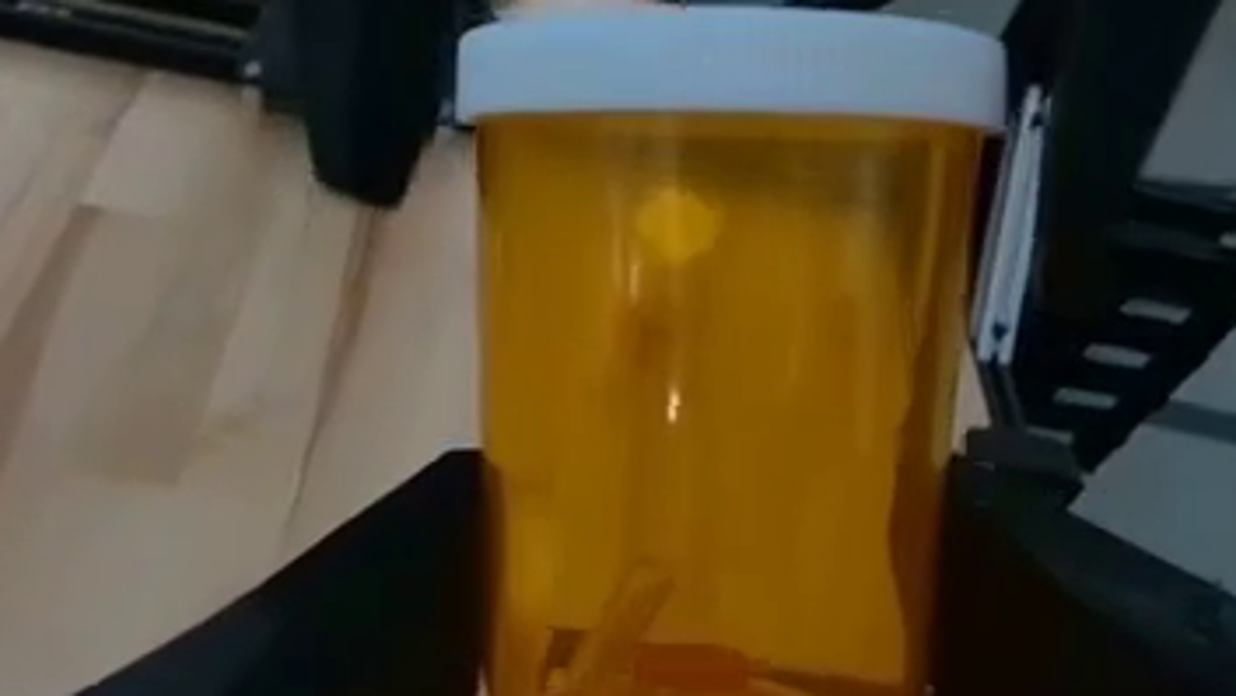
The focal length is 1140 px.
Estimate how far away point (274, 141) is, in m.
0.620
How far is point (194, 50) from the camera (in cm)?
63.8
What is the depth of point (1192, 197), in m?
0.753
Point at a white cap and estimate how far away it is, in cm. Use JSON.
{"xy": [761, 61], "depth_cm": 8.1}
